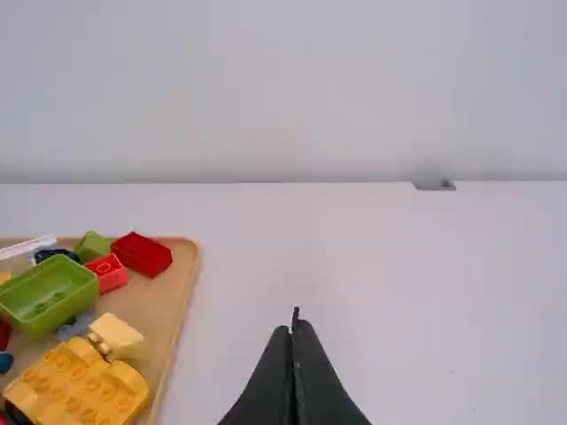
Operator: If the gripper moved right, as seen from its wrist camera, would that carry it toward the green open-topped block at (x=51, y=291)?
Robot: No.
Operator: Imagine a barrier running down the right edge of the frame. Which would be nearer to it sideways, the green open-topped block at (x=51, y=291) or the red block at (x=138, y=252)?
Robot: The red block.
